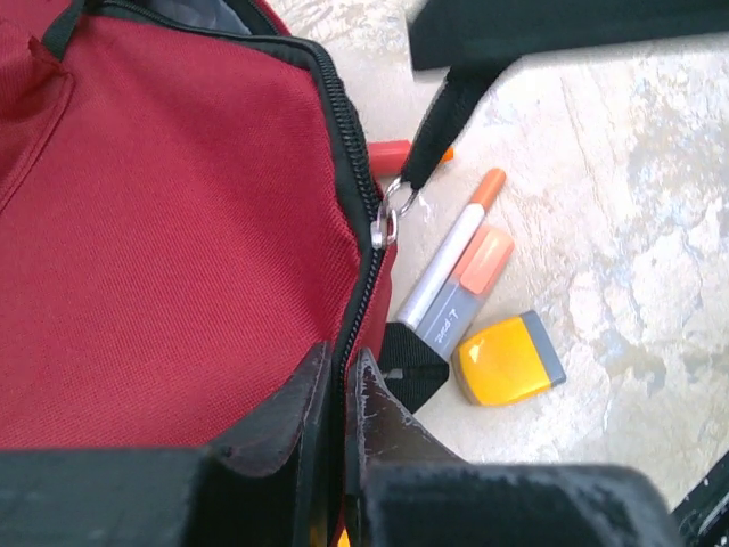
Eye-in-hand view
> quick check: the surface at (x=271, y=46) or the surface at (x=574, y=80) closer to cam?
It's the surface at (x=271, y=46).
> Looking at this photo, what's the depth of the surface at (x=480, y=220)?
About 30.0 centimetres.
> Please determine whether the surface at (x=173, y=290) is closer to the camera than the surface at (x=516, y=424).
yes
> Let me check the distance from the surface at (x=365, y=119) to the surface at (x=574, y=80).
Around 15.4 centimetres.
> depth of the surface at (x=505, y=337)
The surface at (x=505, y=337) sits about 26.9 centimetres away.
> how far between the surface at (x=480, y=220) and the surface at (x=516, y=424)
Somewhere around 12.1 centimetres.
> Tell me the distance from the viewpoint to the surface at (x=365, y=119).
About 32.1 centimetres.
